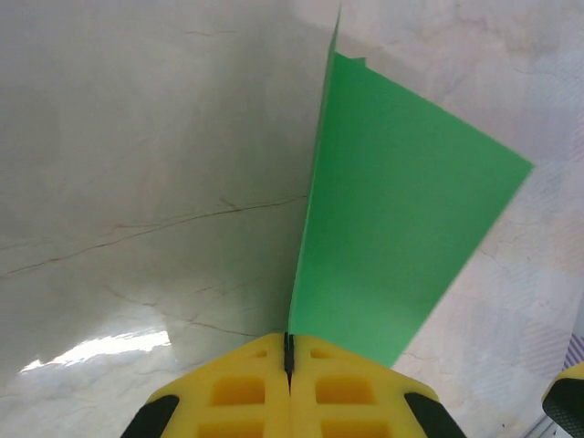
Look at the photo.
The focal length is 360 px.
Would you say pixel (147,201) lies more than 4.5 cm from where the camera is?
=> Yes
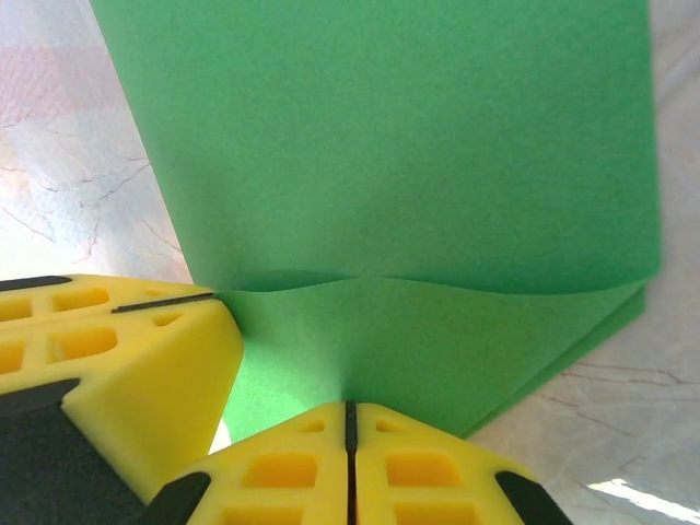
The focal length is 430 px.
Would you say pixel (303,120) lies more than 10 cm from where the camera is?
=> No
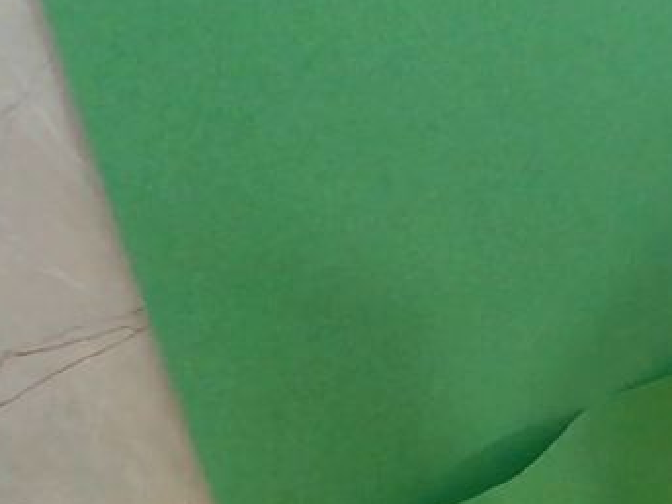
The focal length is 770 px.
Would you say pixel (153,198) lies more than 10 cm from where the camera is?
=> No
